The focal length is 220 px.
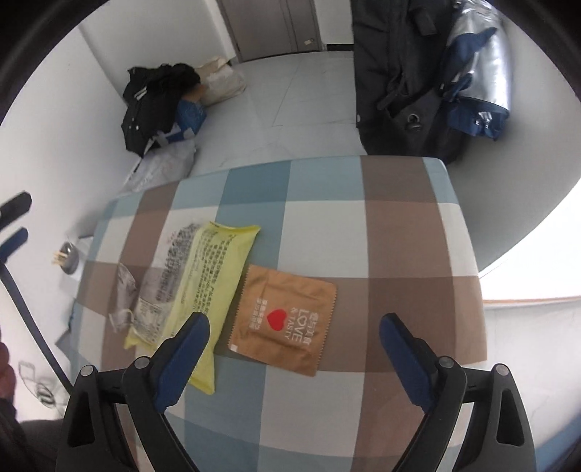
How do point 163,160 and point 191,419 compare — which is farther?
point 163,160

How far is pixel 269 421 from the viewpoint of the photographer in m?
0.116

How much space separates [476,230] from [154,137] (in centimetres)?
145.0

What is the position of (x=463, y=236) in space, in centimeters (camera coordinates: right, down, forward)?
(12.9, -1.2, 13.8)

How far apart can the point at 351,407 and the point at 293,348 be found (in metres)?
0.055

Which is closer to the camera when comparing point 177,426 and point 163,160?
point 177,426

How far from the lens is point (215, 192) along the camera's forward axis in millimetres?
201

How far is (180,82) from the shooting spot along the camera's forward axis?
29.46 inches

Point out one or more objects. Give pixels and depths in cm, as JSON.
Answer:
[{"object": "glossy yellow plastic wrapper", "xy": [203, 276], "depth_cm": 15.4}, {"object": "table", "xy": [399, 236], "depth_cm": 15.0}, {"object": "matt woven checked cloth", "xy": [327, 225], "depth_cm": 16.4}, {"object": "satin-sheen brown foil sachet", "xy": [287, 320], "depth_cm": 13.8}]

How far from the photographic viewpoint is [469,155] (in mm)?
227

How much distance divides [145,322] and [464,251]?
259 millimetres

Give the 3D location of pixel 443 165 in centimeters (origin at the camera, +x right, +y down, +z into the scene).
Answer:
(14.2, -8.4, 17.0)

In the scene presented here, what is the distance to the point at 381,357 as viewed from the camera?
121 mm

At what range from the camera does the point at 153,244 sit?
191 millimetres

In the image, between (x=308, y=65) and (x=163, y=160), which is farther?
(x=308, y=65)

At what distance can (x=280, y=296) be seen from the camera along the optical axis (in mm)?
144

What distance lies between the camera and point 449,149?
241mm

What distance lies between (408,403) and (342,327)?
0.069 meters
